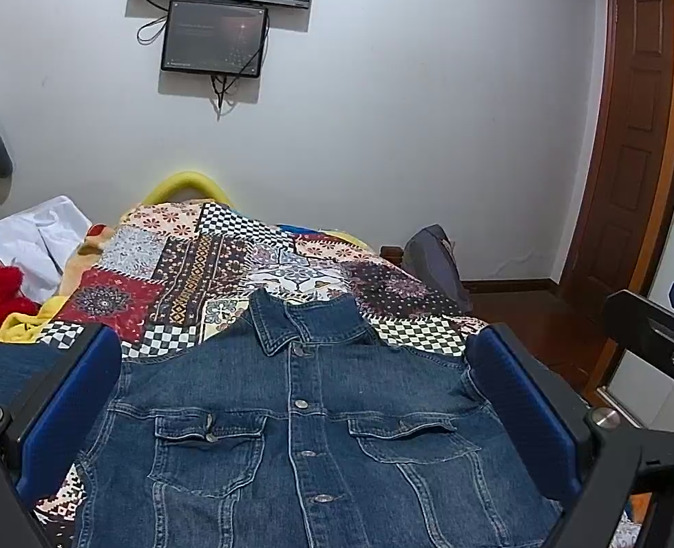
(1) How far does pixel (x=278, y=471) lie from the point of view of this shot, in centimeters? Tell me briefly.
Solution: Pixel (x=278, y=471) lies at roughly 39.3 cm from the camera.
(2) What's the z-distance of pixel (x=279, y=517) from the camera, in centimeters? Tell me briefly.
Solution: Seen from the camera, pixel (x=279, y=517) lies at a depth of 31.2 cm.
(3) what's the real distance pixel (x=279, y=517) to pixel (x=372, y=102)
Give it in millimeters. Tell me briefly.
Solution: Pixel (x=279, y=517) and pixel (x=372, y=102) sit about 1753 mm from each other.
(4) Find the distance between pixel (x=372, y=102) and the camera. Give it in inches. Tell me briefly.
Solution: The depth of pixel (x=372, y=102) is 69.4 in.
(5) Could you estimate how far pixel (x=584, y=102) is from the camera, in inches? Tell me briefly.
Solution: Along the camera's viewing axis, pixel (x=584, y=102) is 81.3 in out.
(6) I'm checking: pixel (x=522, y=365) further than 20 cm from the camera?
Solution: no
